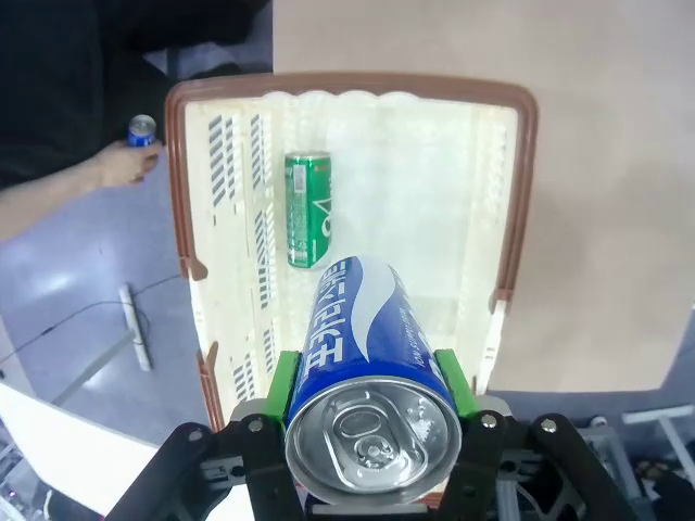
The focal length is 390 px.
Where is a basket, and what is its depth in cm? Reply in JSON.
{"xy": [430, 151], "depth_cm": 41.6}
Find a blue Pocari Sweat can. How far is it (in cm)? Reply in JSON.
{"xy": [375, 429], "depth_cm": 10.3}
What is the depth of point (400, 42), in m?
0.379
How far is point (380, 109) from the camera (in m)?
0.410
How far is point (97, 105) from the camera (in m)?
0.504
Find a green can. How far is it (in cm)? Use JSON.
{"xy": [307, 168], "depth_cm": 40.1}
